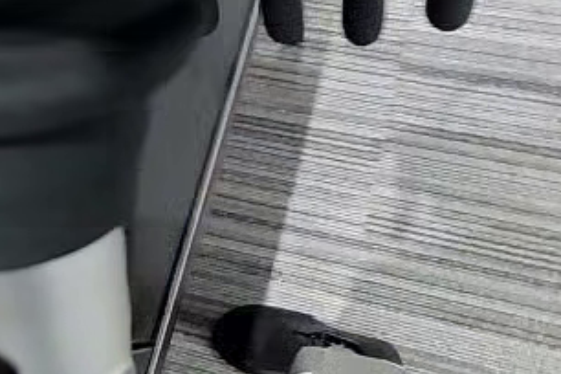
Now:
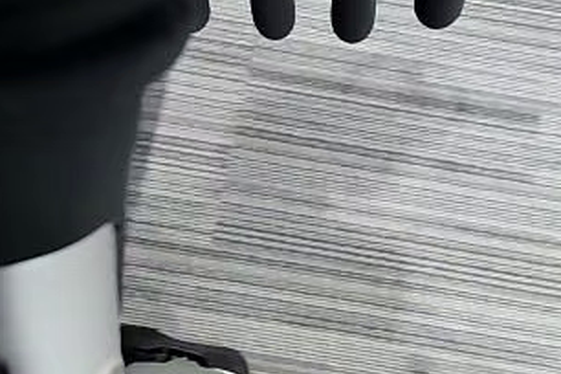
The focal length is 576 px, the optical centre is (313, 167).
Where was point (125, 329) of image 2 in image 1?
[280, 314]
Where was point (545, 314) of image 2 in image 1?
out of view
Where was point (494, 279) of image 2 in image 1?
out of view
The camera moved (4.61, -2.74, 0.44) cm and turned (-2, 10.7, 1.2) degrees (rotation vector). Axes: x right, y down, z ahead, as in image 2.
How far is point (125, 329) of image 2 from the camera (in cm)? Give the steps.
Same point in image 1: (280, 314)
Lens distortion: small
With the camera's turn undone = (280, 314) rotated by (2, -10.7, -1.2) degrees = (173, 298)
Disparity in x = 173 − 125 = 48 px
Pixels from centre = 173 − 313 = -140 px
Depth = (focal length × move right − pixels from centre × move ahead) / disparity = (576 × 4.61 − (-140) × 0.44) / 48 = (2655.36 − (-61.6)) / 48 = 2716.96 / 48 = 56.6 cm
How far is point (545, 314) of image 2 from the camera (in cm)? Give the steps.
Same point in image 1: out of view, so can't triangulate
Depth by eye ≈ 58.3 cm
